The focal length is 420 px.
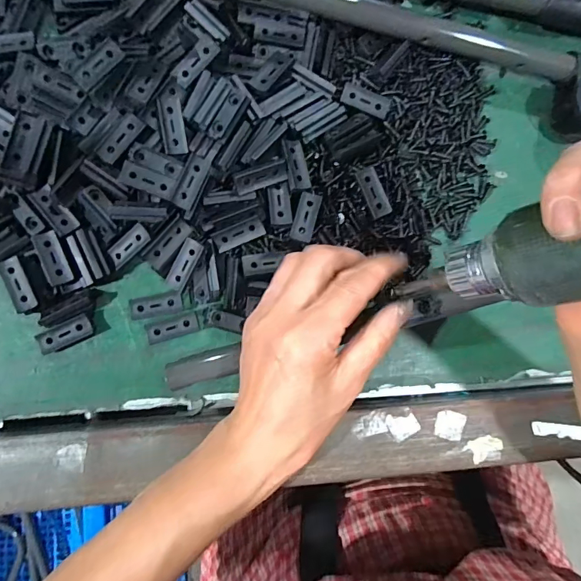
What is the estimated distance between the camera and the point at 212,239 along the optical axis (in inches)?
10.95

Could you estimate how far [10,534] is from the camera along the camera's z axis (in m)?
0.940

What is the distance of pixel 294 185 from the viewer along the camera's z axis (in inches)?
10.89

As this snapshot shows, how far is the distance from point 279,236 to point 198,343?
0.092m

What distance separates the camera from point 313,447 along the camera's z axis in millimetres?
230

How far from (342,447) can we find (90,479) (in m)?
0.163

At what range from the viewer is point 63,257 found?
0.269 m

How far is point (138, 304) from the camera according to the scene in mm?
281

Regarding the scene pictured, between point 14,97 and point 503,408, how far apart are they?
15.27 inches

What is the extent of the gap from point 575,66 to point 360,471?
1.065 feet

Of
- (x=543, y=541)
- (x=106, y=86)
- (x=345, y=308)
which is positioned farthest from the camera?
(x=543, y=541)

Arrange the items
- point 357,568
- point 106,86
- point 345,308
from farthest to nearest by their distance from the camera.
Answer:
point 357,568 > point 106,86 > point 345,308

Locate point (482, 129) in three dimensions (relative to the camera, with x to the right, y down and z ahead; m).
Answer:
(0.146, -0.124, 0.317)

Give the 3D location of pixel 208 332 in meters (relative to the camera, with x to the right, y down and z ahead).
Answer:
(-0.057, 0.029, 0.292)

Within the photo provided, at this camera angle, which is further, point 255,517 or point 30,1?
point 255,517

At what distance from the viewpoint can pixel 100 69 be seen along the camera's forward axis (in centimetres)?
25.9

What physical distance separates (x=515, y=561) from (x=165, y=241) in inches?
12.64

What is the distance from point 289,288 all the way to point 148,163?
12.5 centimetres

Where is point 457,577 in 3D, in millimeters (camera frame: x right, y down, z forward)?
(102, 175, 267)

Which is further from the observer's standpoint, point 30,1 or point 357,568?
point 357,568

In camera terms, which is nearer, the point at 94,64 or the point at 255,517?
the point at 94,64

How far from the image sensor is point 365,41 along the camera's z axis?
30.2cm

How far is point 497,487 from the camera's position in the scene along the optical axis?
1.446 feet
